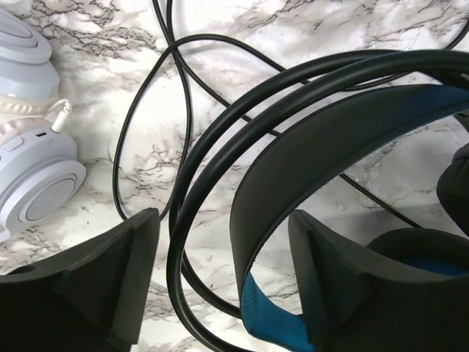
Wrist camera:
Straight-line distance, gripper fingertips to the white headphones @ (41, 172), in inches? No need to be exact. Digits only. 5
